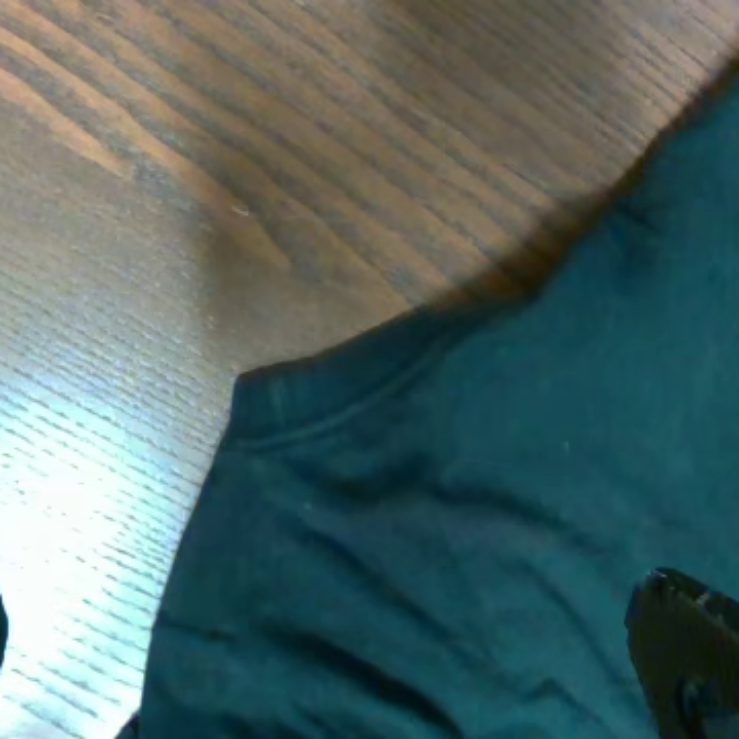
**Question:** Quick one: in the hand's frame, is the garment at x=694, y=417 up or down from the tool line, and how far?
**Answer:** The gripper's vertical error to the garment at x=694, y=417, expressed in its own frame, is 5.6 cm down.

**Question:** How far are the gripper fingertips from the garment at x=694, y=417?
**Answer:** Distance from the claw tips to the garment at x=694, y=417 is estimated at 21.6 cm.

